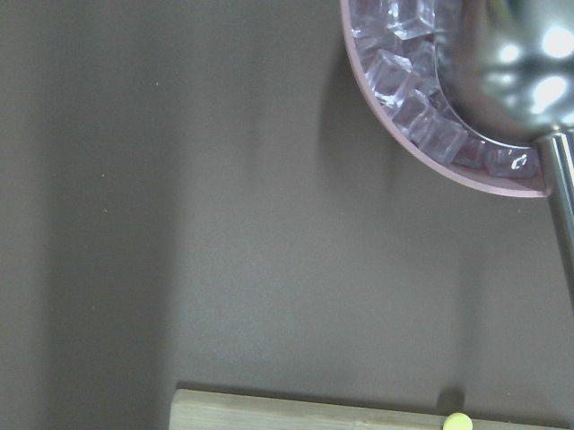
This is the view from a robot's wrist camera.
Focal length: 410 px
How far into the scene is the point at (491, 51), counting from the camera? Answer in a sentence.
The z-distance from the camera to the point at (491, 51) is 202 mm.

What is the distance between the camera and the point at (15, 339)? Answer in a sentence.
Seen from the camera, the point at (15, 339) lies at a depth of 313 mm.

If I'm looking through this camera, how far away is the point at (100, 202)? Answer in a sentence.
Measured from the camera, the point at (100, 202) is 299 mm away.

Give the depth of the point at (274, 236) relative to the camera. Answer in a sentence.
The range from the camera to the point at (274, 236) is 307 mm.

camera to the point at (178, 374) distance pls
Answer in a sentence.
Looking through the camera, the point at (178, 374) is about 322 mm away.

Find the real distance, not the image one, between the point at (484, 139) and the point at (126, 72). Answer in a sentence.
The segment joining the point at (484, 139) and the point at (126, 72) has a length of 233 mm.

What depth does the camera see the point at (484, 139) at? Answer in a sentence.
The distance from the camera to the point at (484, 139) is 223 mm.

